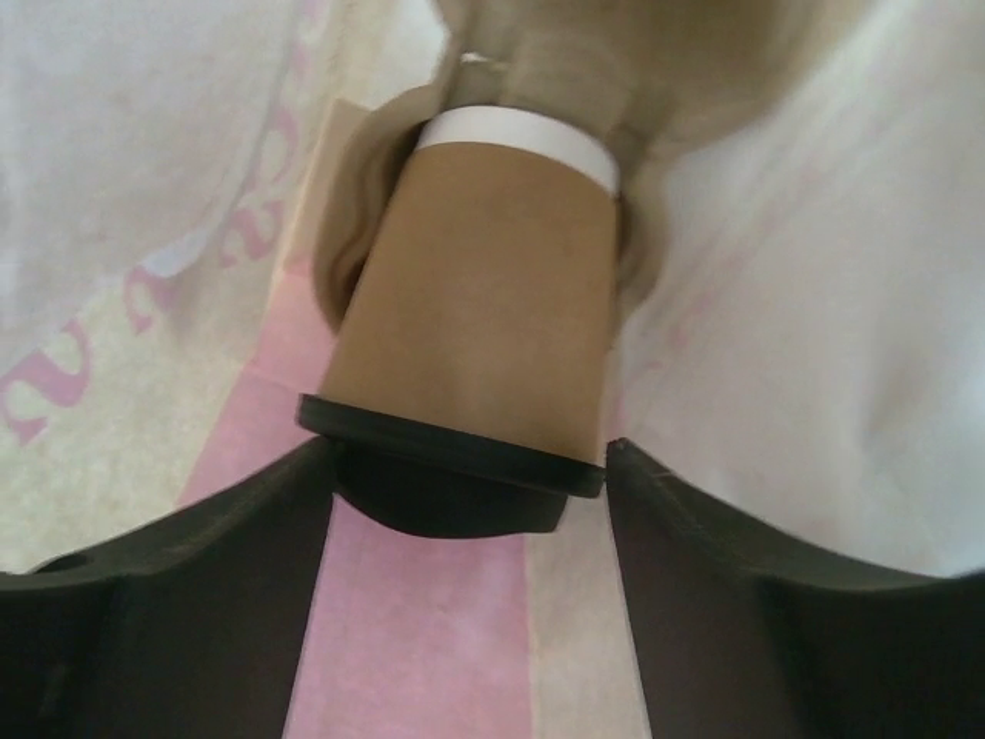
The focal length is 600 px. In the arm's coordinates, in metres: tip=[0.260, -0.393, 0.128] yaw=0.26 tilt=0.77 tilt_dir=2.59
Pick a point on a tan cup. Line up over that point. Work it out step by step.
Tan cup: at (477, 331)
Spot straight below the gripper: (470, 452)
Gap right in the picture ~ -0.003 m
Gap up in the picture ~ 0.029 m
Picture right, in the arm's axes = (cos(yaw), sin(yaw)) = (cos(0.26), sin(0.26)) = (0.966, 0.257)
Picture up, in the arm's axes = (-sin(yaw), cos(yaw)) = (-0.257, 0.966)
Move = gap right * picture right + gap up * picture up = -0.003 * (0.966, 0.257) + 0.029 * (-0.257, 0.966) = (-0.010, 0.027) m
New position = tip + move = (0.260, -0.393) + (-0.010, 0.027) = (0.250, -0.366) m
Length of the move = sqrt((-0.010)**2 + 0.027**2) = 0.029 m
Lined up already (within 0.02 m)? 0.029 >= 0.02, so no
